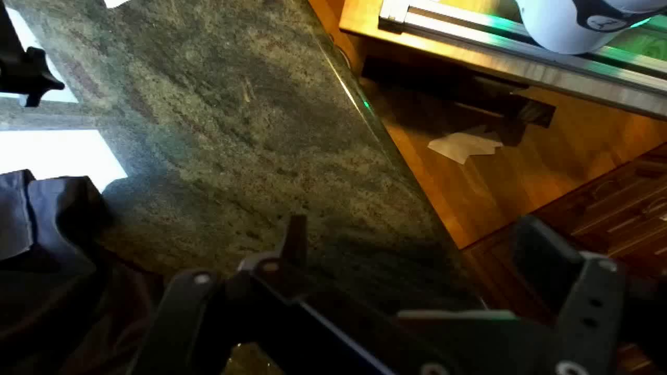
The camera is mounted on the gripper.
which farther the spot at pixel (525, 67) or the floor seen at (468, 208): the floor seen at (468, 208)
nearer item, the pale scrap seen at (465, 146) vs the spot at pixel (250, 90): the spot at pixel (250, 90)
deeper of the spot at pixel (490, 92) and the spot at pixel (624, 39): the spot at pixel (490, 92)
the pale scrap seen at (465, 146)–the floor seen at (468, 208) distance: 217 mm
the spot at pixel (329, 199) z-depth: 484 mm
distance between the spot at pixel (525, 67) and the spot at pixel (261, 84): 296 mm
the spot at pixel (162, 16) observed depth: 452 mm
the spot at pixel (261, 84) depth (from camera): 455 mm
